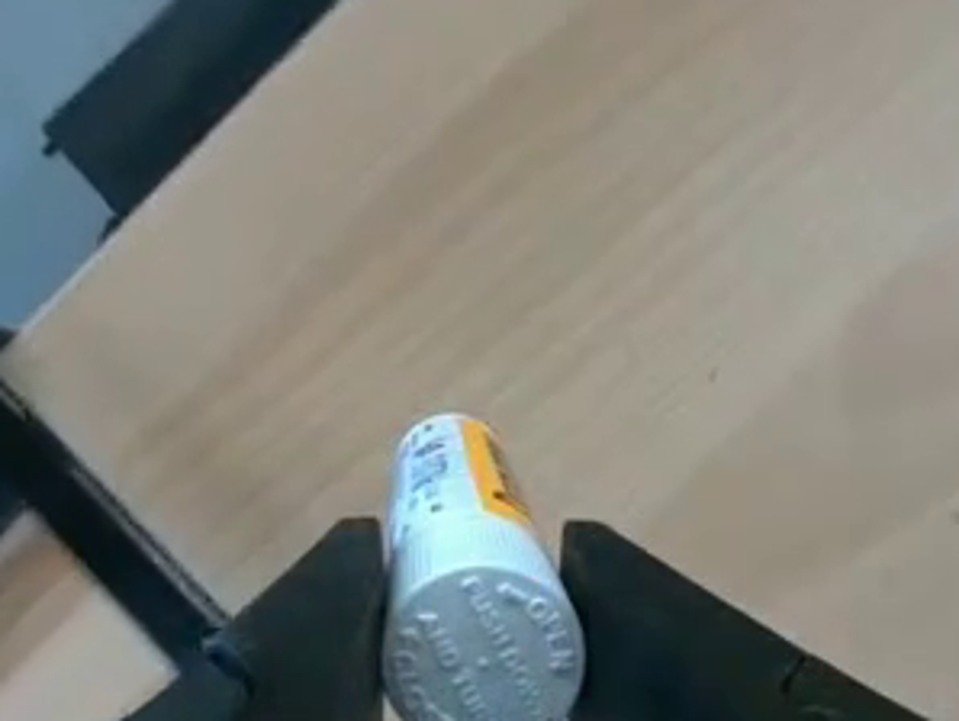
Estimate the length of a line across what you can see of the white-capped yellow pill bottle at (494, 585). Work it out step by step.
True size ~ 1.4 cm
Endpoints: (394, 585), (561, 585)
Size in pixels = 561 - 394 = 167 px
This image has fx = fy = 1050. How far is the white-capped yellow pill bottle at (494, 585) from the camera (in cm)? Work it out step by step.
Distance = focal length * true size / size in pixels = 1050 * 1.4 / 167 = 8.8 cm
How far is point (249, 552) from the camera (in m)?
0.213
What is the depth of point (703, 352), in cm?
20.6
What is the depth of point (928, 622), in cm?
20.3
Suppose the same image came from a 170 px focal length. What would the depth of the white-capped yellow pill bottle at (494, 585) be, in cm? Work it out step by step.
Distance = focal length * true size / size in pixels = 170 * 1.4 / 167 = 1.4 cm
